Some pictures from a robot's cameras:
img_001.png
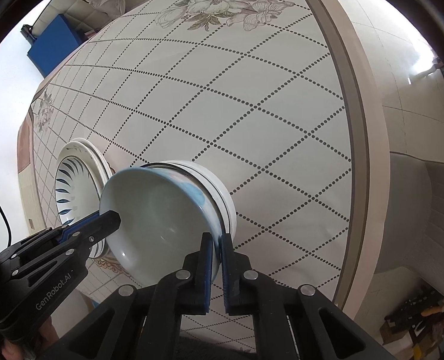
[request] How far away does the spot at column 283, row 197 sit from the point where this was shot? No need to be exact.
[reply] 0.19 meters.
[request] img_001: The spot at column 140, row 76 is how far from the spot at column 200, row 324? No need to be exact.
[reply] 0.41 meters.
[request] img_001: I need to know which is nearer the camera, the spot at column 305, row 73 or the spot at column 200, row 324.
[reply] The spot at column 305, row 73.
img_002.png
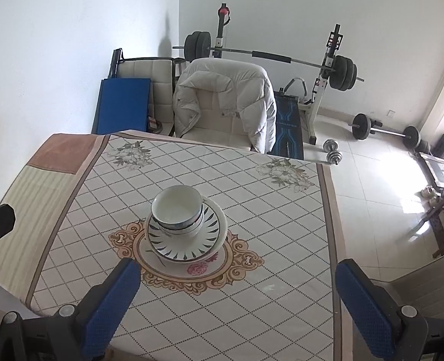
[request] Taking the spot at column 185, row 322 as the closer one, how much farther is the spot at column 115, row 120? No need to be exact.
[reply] 0.75 meters.
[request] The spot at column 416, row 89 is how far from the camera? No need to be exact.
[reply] 1.82 meters.
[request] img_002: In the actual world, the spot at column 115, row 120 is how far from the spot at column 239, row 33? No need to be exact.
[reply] 1.51 meters.
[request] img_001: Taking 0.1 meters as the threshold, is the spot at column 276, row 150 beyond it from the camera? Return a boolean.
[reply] True
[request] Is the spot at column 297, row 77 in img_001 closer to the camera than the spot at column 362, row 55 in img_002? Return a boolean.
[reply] True
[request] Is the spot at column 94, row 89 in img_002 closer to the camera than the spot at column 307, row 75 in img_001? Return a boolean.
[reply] False
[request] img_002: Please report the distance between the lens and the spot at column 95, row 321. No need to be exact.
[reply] 0.07 meters.
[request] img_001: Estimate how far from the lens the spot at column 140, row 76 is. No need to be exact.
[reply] 0.21 meters.
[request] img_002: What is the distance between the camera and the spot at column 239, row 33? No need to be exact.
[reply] 1.94 meters.
